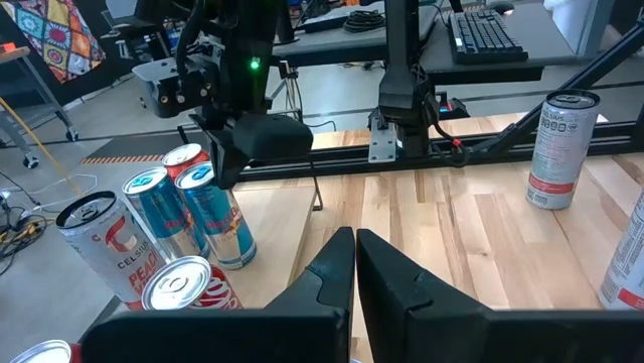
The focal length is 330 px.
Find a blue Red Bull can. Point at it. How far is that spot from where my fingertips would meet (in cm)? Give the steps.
Where the fingertips would meet: at (355, 241), depth ~ 11.0 cm
Blue Red Bull can: at (211, 202), depth ~ 36.5 cm
Ahead = object depth - fingertip depth = 36.5 - 11.0 = 25.5 cm
Right of the fingertips ~ -13.7 cm
Down from the fingertips ~ 0.1 cm
Total distance = sqrt(ahead**2 + right**2 + down**2) = sqrt(25.5**2 + (-13.7)**2 + 0.1**2) = 28.9 cm
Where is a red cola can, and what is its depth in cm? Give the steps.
Location: (188, 285)
Opposite edges: (147, 283), (228, 282)
Apparent span = sqrt((228 - 147)**2 + (283 - 282)**2) = 81 px
True span ~ 6.4 cm
Distance from the camera = focal length * true span / apparent span = 330 * 6.4 / 81 = 26.1 cm
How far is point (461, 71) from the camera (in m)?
0.791
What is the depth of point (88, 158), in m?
3.168
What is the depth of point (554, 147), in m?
0.404
